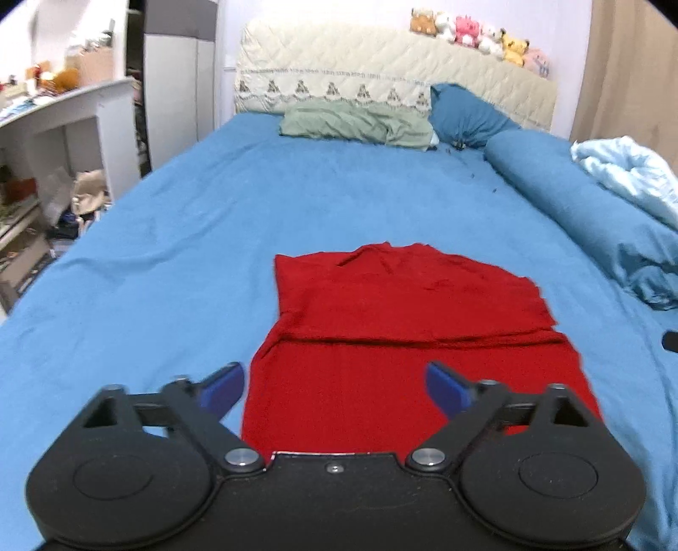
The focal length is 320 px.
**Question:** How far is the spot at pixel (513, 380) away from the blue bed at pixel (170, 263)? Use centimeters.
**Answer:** About 51.2 cm.

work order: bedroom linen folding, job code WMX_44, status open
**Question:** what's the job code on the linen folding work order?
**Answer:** WMX_44

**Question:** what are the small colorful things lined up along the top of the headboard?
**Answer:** they look like a row of small plush toys.

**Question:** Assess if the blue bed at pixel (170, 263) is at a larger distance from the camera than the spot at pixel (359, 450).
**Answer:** Yes.

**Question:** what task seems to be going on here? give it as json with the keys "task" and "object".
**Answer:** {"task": "folding or unfolding cloth", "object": "red cloth"}

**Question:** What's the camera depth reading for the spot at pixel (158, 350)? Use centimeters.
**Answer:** About 31.5 cm.

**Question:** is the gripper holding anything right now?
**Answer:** nothing, it's empty

